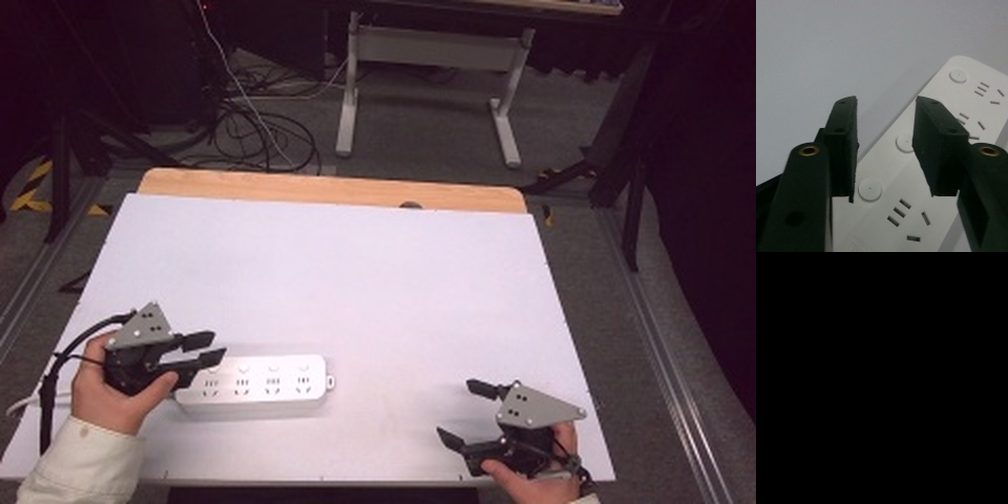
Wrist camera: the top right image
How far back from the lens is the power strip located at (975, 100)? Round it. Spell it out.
nineteen centimetres
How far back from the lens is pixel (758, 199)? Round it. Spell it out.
seven centimetres
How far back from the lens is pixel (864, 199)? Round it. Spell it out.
fourteen centimetres
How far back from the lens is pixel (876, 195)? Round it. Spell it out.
fourteen centimetres
